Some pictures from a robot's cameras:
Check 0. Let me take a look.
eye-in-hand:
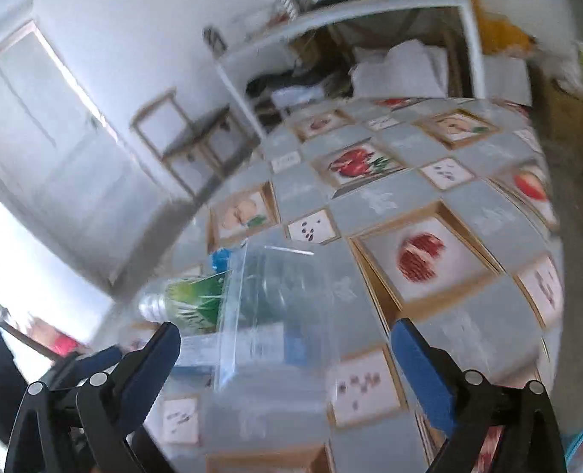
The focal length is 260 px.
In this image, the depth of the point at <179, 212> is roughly one thousand seven hundred thirty millimetres.
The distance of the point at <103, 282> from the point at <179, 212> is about seven hundred fifty-eight millimetres.
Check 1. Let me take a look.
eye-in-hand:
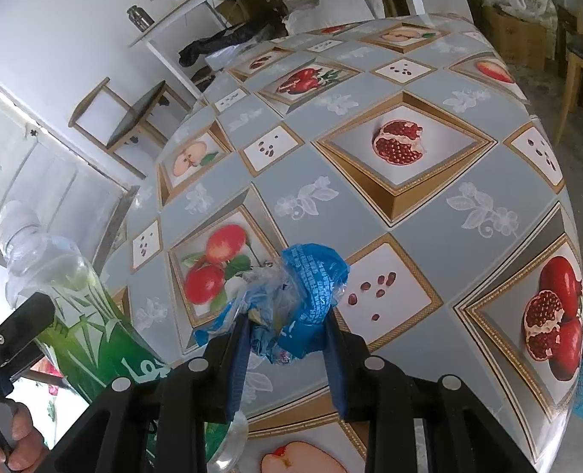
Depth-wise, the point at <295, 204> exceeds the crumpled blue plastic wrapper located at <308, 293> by one hundred thirty-eight millimetres.
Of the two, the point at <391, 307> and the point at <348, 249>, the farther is the point at <348, 249>.
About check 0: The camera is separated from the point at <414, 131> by four hundred six millimetres.
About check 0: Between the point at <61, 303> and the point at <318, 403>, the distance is one thousand seven hundred forty millimetres.
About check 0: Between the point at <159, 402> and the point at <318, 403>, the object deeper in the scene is the point at <159, 402>.
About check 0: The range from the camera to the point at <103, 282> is one thousand four hundred fifty-two millimetres.
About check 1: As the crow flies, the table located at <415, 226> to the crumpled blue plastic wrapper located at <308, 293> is one hundred nineteen millimetres.
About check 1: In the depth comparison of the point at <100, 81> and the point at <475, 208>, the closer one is the point at <475, 208>.
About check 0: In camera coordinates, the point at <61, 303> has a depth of one thousand one hundred twenty-two millimetres.
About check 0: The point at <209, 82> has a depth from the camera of one thousand six hundred nine millimetres.
